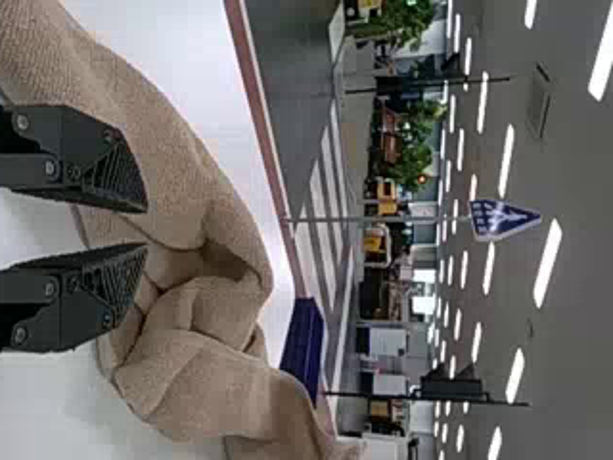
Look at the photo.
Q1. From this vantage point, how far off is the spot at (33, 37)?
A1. roughly 195 millimeters

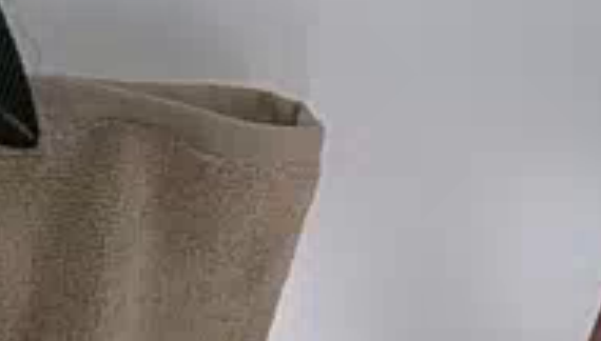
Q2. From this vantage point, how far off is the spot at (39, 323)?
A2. roughly 268 millimeters

